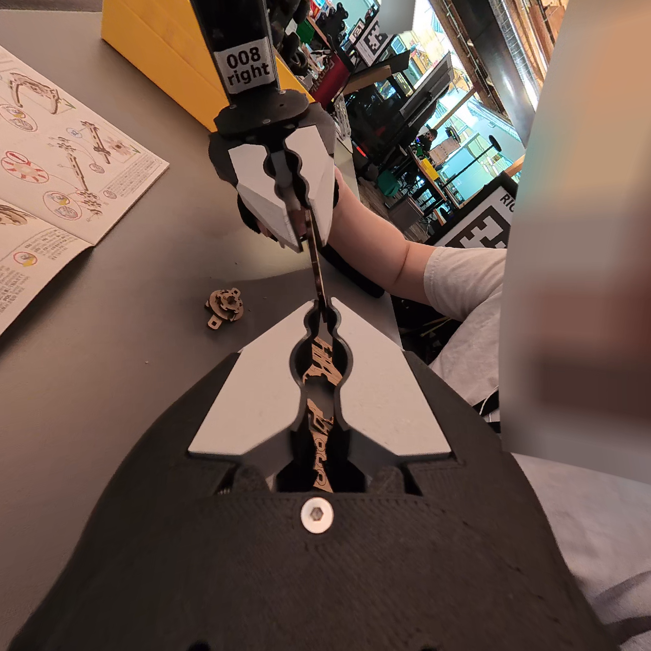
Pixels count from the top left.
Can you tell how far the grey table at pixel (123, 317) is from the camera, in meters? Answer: about 0.185 meters
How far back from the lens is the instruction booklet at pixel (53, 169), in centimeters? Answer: about 20.2 centimeters
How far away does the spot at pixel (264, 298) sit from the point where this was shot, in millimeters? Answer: about 293 millimeters
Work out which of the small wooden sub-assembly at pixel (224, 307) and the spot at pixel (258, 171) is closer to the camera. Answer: the spot at pixel (258, 171)
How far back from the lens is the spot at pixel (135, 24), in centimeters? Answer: about 31.5 centimeters
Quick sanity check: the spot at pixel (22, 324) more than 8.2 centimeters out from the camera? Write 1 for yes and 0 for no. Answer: 1
